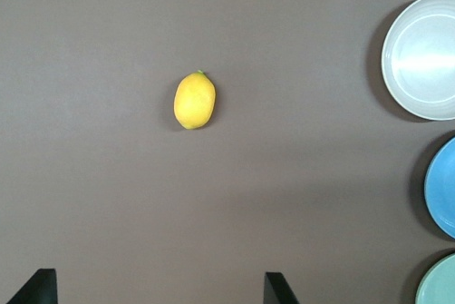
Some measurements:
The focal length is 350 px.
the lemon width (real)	0.061 meters
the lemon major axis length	0.091 meters
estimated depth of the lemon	0.527 meters
